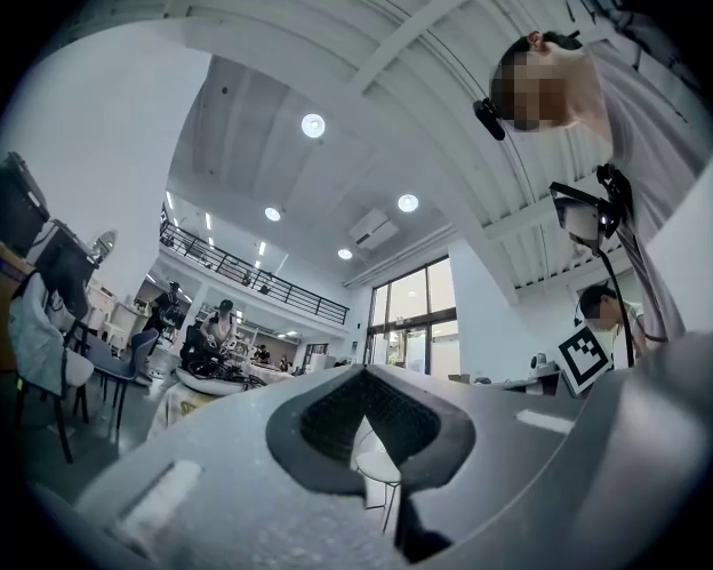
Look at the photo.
Prompt: How far does the point at 350,139 lie from the point of view of this shot?
Response: That's 3.67 m.

Prompt: From this vantage point, how far off is the point at 205,256?
Response: 4.88 m from the camera.

Prompt: How far is the point at 447,351 from me, looking through this camera?
Response: 3.71 m from the camera.

Prompt: The point at 402,223 is how far from the point at 350,139?
Response: Around 3.07 m.

